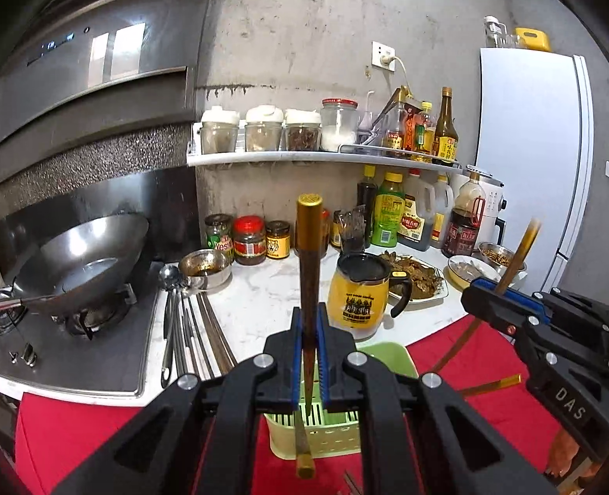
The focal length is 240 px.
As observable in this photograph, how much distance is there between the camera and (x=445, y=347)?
14.41 inches

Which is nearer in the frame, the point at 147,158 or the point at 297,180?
the point at 147,158

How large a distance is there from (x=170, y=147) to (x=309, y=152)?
1.102 feet

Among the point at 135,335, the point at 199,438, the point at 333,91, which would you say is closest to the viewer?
the point at 199,438

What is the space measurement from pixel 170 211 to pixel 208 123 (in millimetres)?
253

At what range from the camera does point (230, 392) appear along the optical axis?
0.195ft

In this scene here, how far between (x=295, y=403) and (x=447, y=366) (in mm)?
395

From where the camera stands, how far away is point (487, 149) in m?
0.741

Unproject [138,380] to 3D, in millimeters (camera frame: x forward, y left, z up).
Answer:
(263, 259, -203)

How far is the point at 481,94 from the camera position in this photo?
68.4 cm

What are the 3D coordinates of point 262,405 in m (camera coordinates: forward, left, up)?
(0.061, 0.013, -0.049)

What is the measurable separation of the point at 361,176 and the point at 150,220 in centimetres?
60.8

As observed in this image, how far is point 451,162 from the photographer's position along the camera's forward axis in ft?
2.073

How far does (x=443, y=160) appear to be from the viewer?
62.8cm

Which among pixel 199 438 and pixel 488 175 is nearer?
pixel 199 438

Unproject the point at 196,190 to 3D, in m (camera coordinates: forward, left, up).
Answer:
(0.548, 0.271, 0.146)

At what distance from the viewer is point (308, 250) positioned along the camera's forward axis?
69 millimetres

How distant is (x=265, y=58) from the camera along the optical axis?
1.496ft

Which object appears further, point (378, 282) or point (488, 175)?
point (488, 175)

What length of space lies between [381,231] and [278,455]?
0.665m

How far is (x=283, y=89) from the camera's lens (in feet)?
1.677

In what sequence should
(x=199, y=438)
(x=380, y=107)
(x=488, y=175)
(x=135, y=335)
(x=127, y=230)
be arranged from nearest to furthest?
(x=199, y=438), (x=135, y=335), (x=127, y=230), (x=380, y=107), (x=488, y=175)

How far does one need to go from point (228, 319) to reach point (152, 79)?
1.846ft
